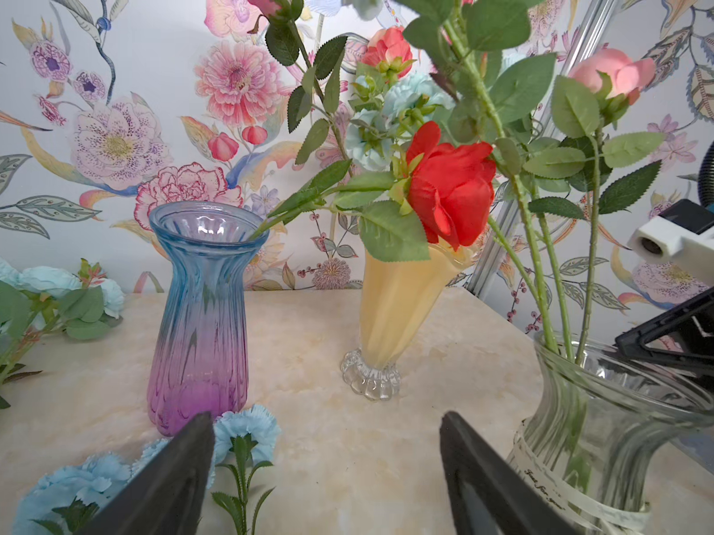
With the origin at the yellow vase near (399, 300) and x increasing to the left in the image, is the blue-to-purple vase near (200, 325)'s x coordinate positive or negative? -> Positive
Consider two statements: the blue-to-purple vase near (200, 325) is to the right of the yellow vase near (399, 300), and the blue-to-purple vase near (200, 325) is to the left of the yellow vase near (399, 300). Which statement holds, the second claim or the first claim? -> The second claim
